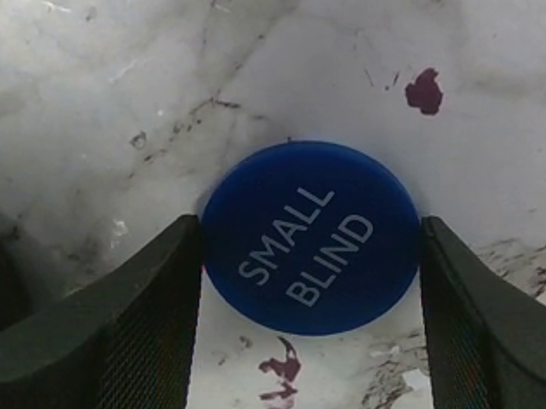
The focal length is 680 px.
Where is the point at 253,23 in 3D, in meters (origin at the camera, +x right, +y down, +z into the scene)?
(-0.004, -0.035, 0.131)

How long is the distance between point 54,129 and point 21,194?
1.9cm

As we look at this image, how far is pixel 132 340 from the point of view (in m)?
0.10

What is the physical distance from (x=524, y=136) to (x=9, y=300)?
110mm

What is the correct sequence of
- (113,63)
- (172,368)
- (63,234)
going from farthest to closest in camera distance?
(63,234)
(113,63)
(172,368)

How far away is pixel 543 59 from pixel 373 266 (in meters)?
0.06

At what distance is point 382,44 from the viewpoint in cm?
13.1

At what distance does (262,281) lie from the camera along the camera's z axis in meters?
0.15

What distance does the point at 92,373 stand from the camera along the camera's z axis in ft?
0.27

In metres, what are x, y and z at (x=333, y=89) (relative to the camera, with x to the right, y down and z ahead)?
(0.012, -0.023, 0.137)

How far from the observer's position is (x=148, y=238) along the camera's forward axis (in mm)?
158

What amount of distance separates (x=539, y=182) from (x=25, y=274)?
11.9 centimetres

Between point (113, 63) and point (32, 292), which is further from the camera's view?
point (32, 292)

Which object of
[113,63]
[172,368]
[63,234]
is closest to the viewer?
[172,368]

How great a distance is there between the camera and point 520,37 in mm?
128

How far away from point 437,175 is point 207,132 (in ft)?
0.16

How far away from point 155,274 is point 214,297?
5.6cm

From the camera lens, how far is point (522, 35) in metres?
0.13

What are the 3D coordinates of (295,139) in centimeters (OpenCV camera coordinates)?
(0.5, -1.4, 14.3)

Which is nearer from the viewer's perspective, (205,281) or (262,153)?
(262,153)

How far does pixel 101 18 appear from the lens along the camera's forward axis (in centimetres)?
13.4

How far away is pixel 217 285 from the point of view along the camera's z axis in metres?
0.15

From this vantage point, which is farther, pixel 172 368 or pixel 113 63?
pixel 113 63
